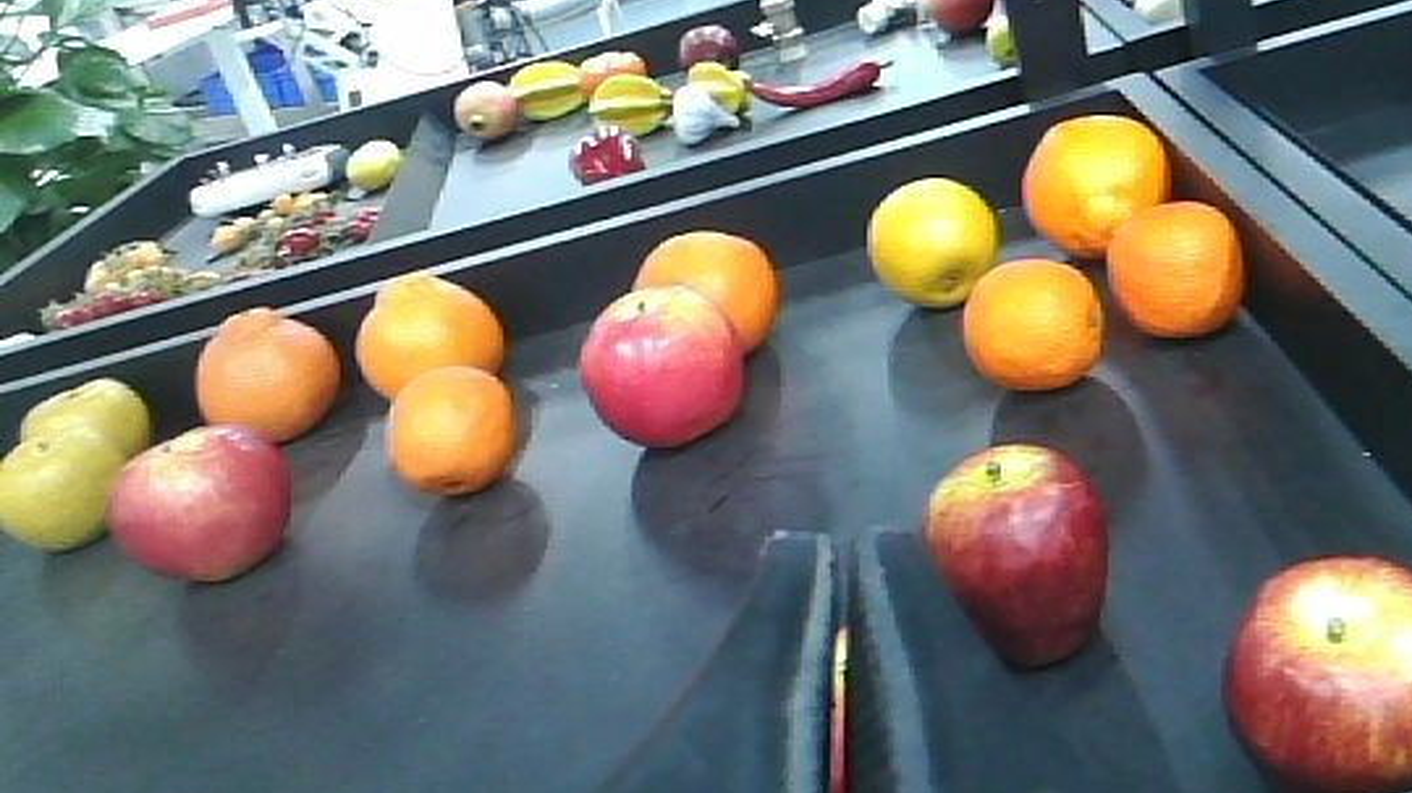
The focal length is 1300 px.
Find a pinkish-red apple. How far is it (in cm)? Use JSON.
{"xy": [1015, 516], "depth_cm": 48.7}
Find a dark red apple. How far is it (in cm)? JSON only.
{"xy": [1358, 687], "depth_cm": 36.8}
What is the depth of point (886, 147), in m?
0.987
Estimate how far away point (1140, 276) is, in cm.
70.2
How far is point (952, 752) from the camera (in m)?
0.080
